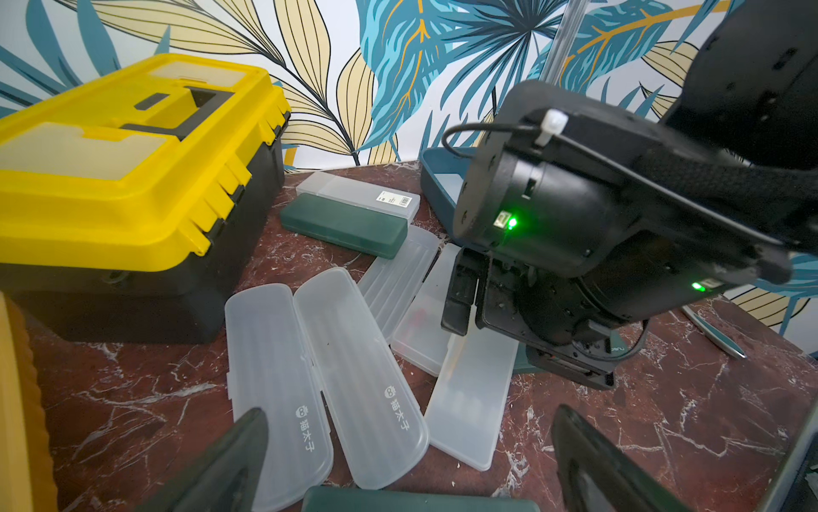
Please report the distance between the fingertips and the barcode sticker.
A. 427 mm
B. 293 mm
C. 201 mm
A
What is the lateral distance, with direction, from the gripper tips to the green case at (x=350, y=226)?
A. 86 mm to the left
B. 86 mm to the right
A
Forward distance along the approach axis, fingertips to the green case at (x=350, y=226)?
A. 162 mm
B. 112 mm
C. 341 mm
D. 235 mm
C
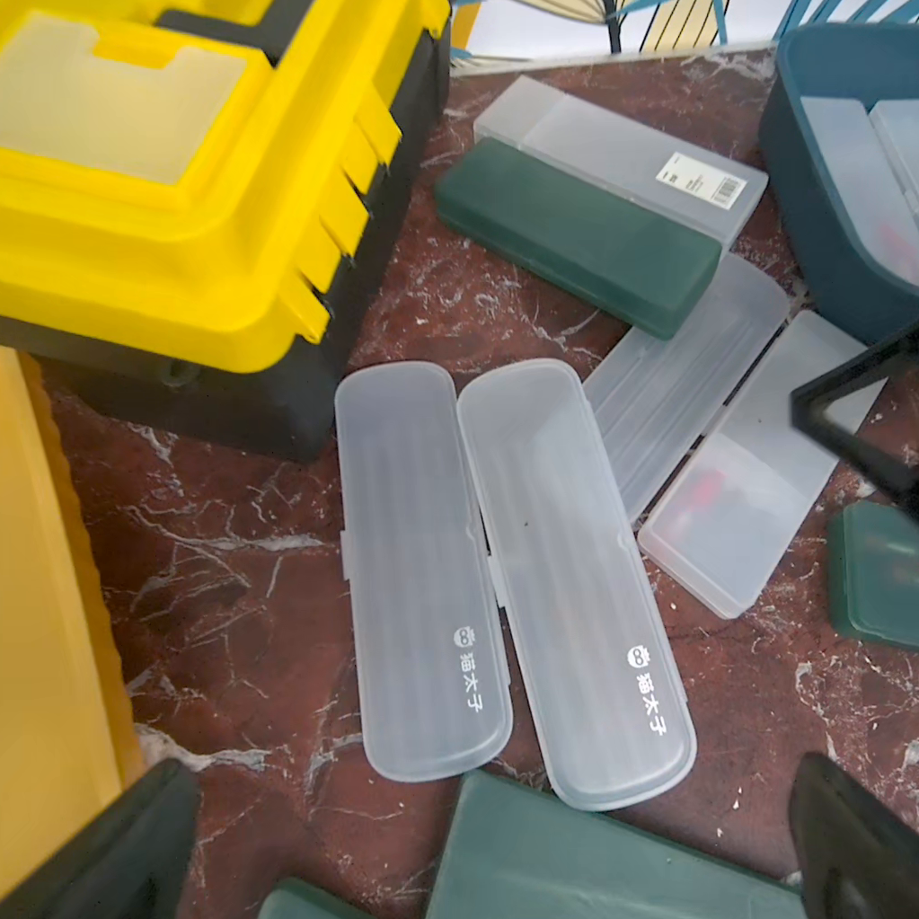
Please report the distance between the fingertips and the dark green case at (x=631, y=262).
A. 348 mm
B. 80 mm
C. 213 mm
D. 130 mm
A
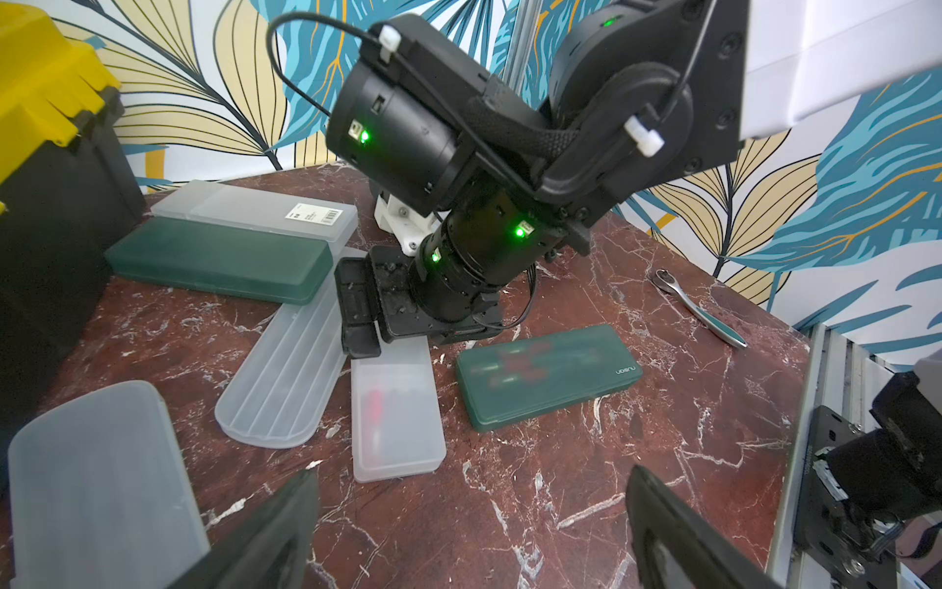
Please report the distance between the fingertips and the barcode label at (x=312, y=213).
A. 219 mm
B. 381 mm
B
